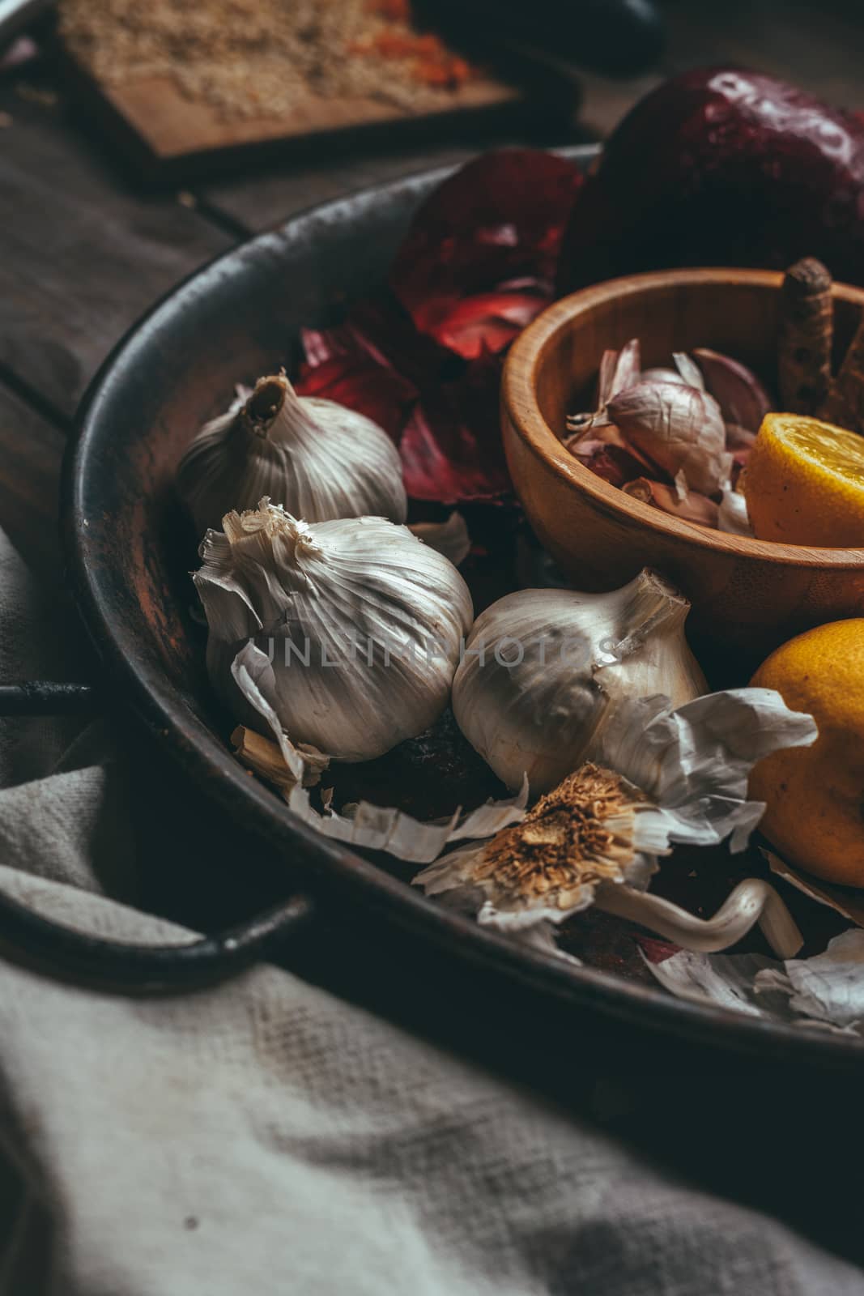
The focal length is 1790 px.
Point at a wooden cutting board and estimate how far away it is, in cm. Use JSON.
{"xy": [313, 120], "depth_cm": 66.8}
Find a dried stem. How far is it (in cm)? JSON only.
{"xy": [717, 927], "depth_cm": 36.1}
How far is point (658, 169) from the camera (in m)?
0.474
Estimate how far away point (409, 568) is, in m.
0.387
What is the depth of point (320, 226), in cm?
52.1
